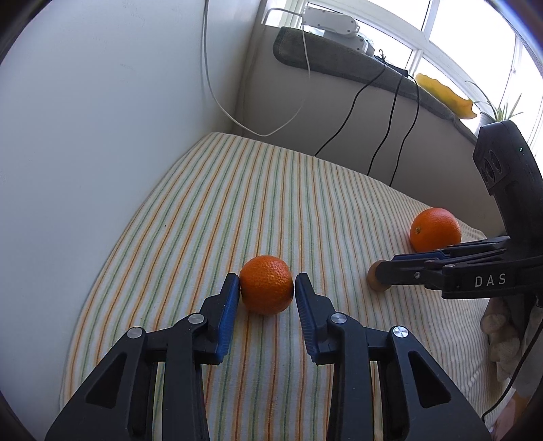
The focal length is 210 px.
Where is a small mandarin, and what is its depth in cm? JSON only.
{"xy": [266, 284], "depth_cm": 10.6}
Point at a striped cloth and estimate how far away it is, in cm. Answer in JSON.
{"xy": [272, 210], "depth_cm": 18.8}
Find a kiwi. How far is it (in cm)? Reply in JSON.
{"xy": [373, 280], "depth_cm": 15.3}
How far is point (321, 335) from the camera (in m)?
0.070
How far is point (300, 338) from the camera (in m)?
0.117
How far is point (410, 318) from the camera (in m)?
0.141
